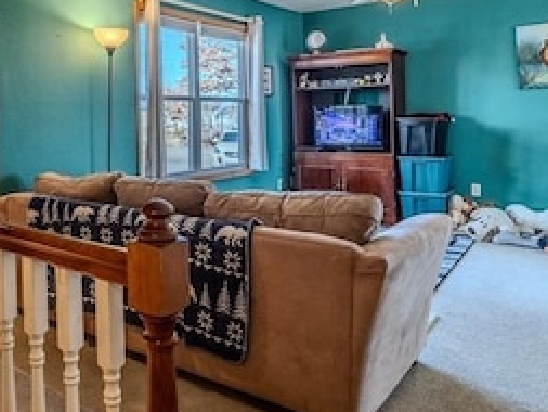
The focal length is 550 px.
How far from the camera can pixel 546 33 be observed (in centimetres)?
588

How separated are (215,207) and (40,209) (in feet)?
3.22

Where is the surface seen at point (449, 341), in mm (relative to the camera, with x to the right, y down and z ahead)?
(813, 643, 3326)

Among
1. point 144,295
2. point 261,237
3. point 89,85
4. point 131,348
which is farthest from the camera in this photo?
point 89,85

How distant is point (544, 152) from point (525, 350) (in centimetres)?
336

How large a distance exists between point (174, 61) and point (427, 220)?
9.76 feet

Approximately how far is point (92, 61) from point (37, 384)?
3.00 m

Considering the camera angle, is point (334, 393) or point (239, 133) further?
point (239, 133)

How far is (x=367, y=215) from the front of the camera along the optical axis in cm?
227

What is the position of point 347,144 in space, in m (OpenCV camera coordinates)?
(0.71, -0.72, 6.42)

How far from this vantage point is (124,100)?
4.10 metres

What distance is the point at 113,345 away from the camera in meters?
1.11

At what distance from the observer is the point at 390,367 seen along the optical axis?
251 cm

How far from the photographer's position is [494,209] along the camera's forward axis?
6.07 m

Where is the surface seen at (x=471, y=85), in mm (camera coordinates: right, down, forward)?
(1913, -1305, 6284)

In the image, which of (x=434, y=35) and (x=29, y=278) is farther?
(x=434, y=35)

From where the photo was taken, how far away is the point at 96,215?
251 centimetres

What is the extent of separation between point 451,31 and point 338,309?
16.1ft

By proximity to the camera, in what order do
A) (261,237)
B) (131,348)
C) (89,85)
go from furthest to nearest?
(89,85) → (131,348) → (261,237)

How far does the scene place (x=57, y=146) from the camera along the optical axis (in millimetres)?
3524

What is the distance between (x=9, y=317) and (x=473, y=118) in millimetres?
5825

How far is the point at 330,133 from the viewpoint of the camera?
6.51m
